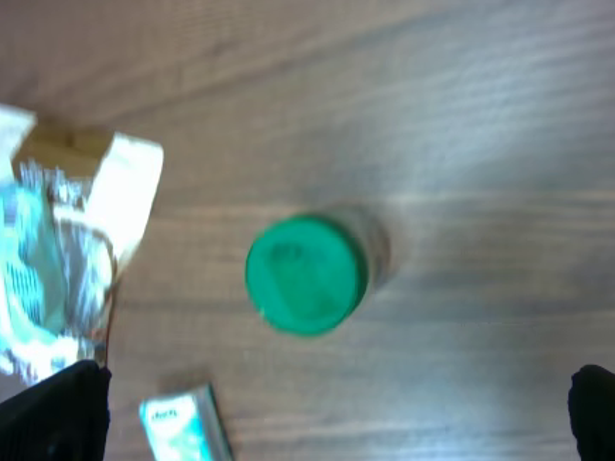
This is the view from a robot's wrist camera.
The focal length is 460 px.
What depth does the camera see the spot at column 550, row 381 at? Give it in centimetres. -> Looking through the camera, the spot at column 550, row 381 is about 28.4 cm away.
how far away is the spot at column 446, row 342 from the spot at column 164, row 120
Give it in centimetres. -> Taking depth into account, the spot at column 164, row 120 and the spot at column 446, row 342 are 26.7 cm apart.
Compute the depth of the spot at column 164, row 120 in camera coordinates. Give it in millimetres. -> From the lens, the spot at column 164, row 120 is about 364 mm away.
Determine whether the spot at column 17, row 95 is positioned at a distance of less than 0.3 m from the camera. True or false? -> False.
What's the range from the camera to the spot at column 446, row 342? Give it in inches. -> From the viewpoint of this photo, the spot at column 446, row 342 is 12.0 in away.
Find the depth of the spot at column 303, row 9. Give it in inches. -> Looking through the camera, the spot at column 303, row 9 is about 12.4 in away.
